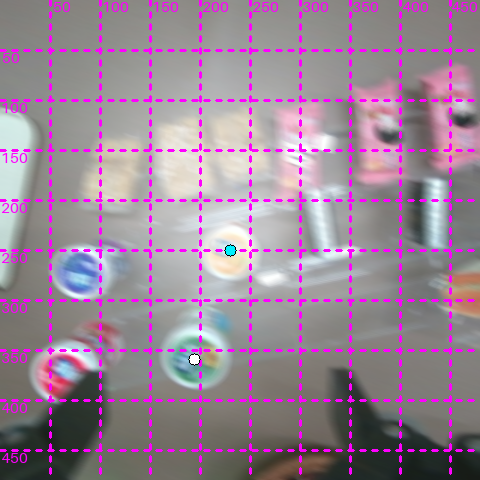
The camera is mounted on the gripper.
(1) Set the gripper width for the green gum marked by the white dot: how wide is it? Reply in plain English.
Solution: The span of the green gum marked by the white dot from edge to edge is 0.054 metres.
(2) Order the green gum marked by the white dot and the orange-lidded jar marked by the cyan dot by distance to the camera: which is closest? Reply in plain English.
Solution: Looking at the green gum marked by the white dot and the orange-lidded jar marked by the cyan dot, what sits nearer the lens is the green gum.
